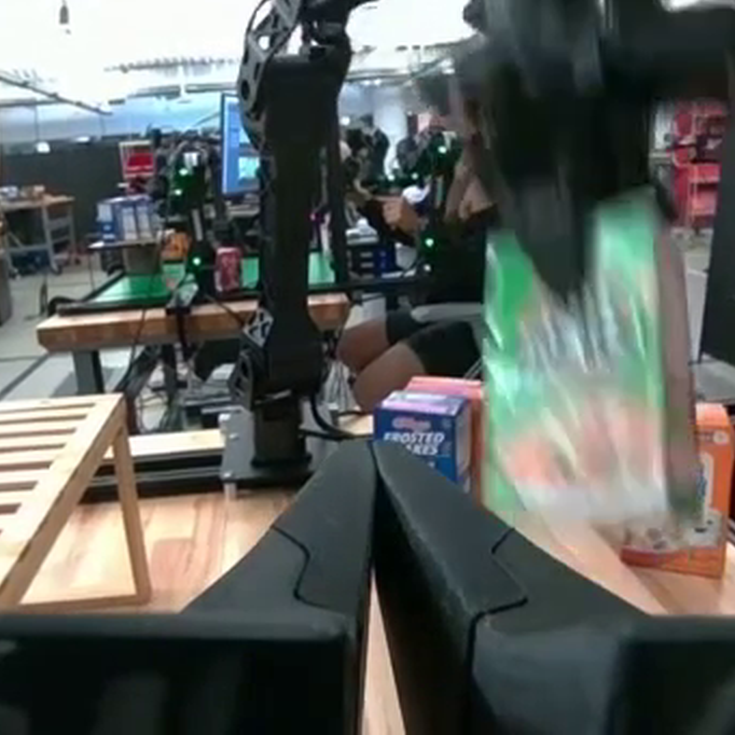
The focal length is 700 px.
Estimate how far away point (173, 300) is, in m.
1.768
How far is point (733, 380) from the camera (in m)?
3.539
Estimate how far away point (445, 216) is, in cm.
195.9
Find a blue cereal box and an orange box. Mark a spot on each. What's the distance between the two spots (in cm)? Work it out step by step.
Blue cereal box: pixel (421, 419), depth ≈ 57.9 cm
Orange box: pixel (649, 550), depth ≈ 54.6 cm
Gap in the image plane ≈ 20.2 cm
Depth gap = 57.9 - 54.6 = 3.3 cm
Straight-line distance = √(gap in the image plane² + depth gap²) = √(20.2² + 3.3²) = 20.5 cm
